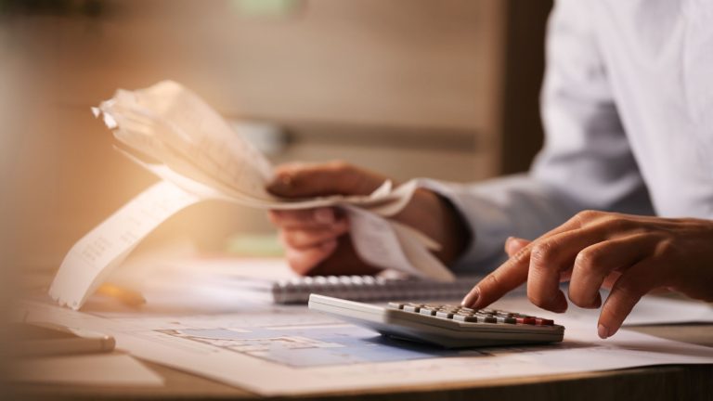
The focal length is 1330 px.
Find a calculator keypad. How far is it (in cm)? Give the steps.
Pixel: (471, 315)
Edge pixels: (389, 305), (552, 322)
Span in the image = √((552 - 389)² + (322 - 305)²) = 164 px
True span ≈ 10.6 cm
Depth = focal length × true span / span in the image = 1330 × 10.6 / 164 = 86.0 cm
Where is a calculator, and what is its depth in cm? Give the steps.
Pixel: (443, 323)
Edge pixels: (309, 306), (563, 334)
Span in the image = √((563 - 309)² + (334 - 306)²) = 256 px
True span ≈ 16.3 cm
Depth = focal length × true span / span in the image = 1330 × 16.3 / 256 = 84.7 cm
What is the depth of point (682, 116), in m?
1.235
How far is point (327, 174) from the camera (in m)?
1.244
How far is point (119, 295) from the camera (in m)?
1.042
